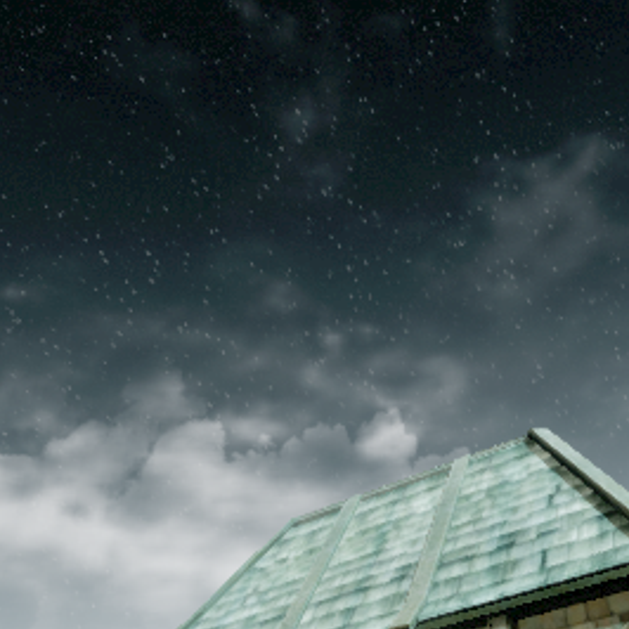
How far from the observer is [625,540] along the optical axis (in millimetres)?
16913

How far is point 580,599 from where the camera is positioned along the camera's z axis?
16558 millimetres

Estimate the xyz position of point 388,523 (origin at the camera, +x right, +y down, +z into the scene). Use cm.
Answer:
(267, 663, 2435)

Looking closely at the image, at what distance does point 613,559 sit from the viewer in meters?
16.4

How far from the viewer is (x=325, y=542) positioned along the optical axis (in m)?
25.5

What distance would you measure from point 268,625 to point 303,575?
193cm

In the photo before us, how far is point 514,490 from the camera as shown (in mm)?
21611

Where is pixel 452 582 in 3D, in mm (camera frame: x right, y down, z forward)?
(3818, 6956, 19627)

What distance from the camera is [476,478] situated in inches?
925

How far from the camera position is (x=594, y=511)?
18505 millimetres

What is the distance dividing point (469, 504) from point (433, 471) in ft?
10.4

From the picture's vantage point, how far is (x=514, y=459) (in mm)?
23111

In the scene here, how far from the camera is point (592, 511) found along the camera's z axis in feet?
60.9

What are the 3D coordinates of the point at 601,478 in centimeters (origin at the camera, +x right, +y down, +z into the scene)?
(781, 438, 1925)
